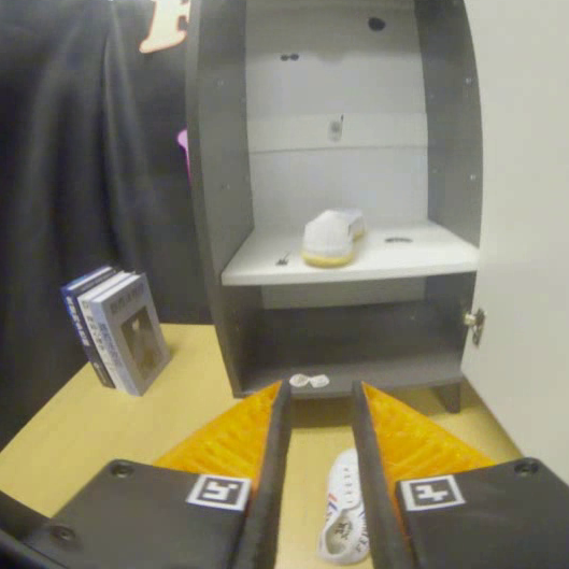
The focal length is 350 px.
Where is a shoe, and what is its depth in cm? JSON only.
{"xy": [337, 229], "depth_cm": 42.1}
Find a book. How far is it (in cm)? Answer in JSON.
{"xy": [131, 342], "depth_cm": 59.2}
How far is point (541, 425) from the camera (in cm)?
28.2
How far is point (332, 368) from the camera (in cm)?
52.4
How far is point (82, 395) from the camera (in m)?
0.551
